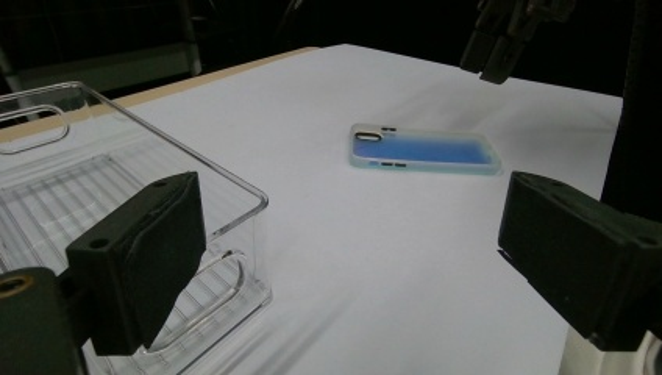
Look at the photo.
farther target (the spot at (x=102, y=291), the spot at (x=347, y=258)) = spot at (x=347, y=258)
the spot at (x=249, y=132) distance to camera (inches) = 15.2
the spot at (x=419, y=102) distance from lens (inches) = 18.6
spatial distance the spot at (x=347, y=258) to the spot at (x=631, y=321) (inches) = 7.2
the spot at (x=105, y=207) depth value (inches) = 10.7
